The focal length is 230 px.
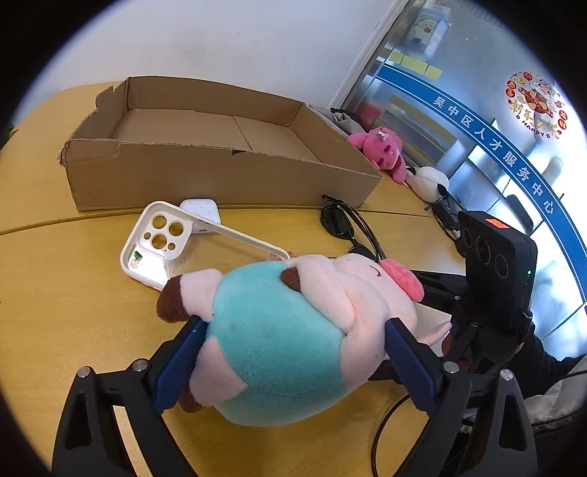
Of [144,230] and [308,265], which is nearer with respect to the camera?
[308,265]

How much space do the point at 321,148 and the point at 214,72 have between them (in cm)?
63.8

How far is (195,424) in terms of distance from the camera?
11.1cm

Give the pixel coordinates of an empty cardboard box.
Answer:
[205,146]

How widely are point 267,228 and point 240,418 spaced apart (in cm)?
20.7

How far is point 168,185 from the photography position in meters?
0.185

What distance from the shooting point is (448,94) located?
600 millimetres

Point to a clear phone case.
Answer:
(176,242)

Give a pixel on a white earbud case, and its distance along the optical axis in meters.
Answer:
[201, 212], 0.208 meters

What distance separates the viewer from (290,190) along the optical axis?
27.3cm

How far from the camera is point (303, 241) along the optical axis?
27.7cm

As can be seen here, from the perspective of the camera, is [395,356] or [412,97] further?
[412,97]

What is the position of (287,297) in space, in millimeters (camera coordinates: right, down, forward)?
(-3, 20, 100)

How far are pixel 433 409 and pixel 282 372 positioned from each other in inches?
2.51

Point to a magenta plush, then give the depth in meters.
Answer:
[381, 150], 0.611 meters

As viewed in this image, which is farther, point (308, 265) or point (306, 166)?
point (306, 166)

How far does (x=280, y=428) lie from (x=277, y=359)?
0.099m

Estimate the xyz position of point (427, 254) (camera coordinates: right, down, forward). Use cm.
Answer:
(29.4, 0.2, 43.6)

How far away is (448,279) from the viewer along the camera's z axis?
0.654 ft

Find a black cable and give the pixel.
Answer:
[374,447]

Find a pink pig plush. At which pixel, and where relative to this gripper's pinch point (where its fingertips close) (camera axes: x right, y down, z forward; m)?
(278, 330), offset (-0.006, -0.002, -0.039)

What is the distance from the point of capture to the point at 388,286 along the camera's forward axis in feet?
0.446

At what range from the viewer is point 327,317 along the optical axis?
0.322 ft
